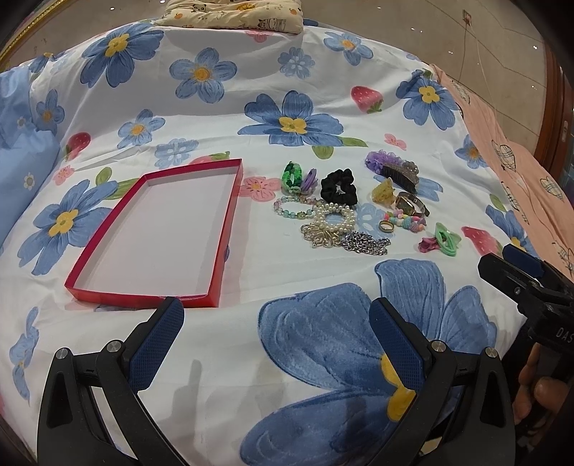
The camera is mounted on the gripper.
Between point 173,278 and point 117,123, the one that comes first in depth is point 173,278.
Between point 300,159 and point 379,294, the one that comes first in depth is point 379,294.
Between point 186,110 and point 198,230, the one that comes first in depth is point 198,230.
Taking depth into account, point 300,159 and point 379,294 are 32.1 centimeters apart.
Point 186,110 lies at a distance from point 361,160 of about 47.7 centimeters.
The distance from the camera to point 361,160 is 45.7 centimeters.
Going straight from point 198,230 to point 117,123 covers 51.2 centimeters.
